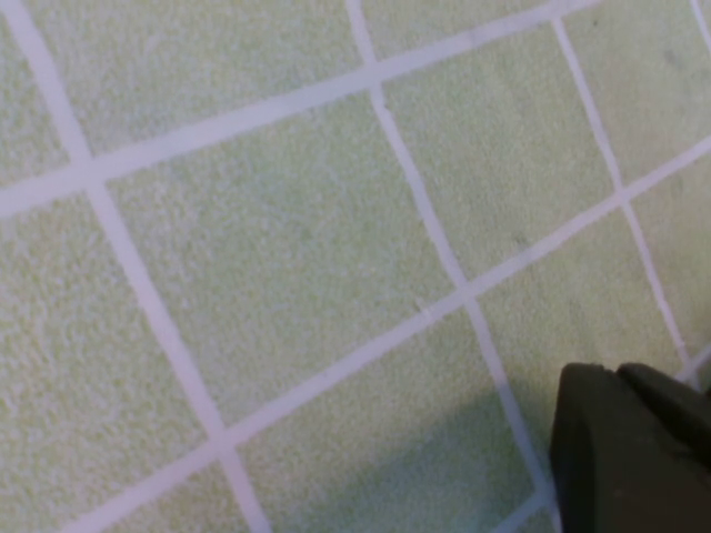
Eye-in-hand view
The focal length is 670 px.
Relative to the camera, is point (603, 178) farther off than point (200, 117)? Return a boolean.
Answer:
true
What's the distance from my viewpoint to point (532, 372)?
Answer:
12 cm
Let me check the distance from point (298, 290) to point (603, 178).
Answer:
7 cm
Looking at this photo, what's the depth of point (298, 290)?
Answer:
10 cm
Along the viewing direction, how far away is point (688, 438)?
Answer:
9 cm
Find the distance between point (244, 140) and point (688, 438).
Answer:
7 cm
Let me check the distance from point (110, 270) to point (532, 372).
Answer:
7 cm
